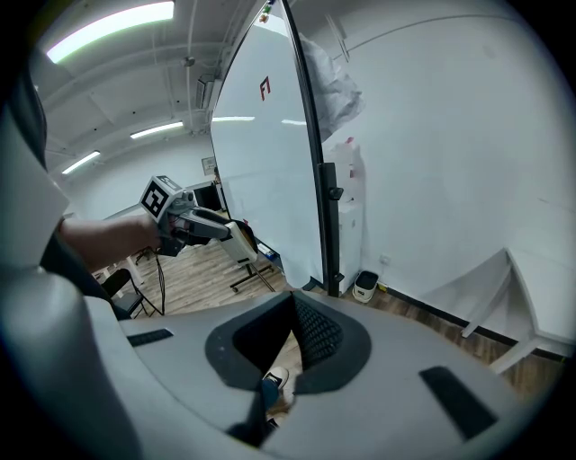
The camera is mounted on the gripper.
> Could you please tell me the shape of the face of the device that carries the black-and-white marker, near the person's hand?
The face carrying the marker is roughly square.
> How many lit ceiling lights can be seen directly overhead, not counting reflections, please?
Three lit ceiling lights.
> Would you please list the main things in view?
In view are a whiteboard, a person's arm, a hand-held device with a black-and-white marker, a small bin, a white table, a chair, ceiling lights and a wood-look floor.
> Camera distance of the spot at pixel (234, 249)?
about 28 cm
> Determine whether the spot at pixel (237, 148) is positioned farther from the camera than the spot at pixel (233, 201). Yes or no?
no
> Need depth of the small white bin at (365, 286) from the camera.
about 105 cm
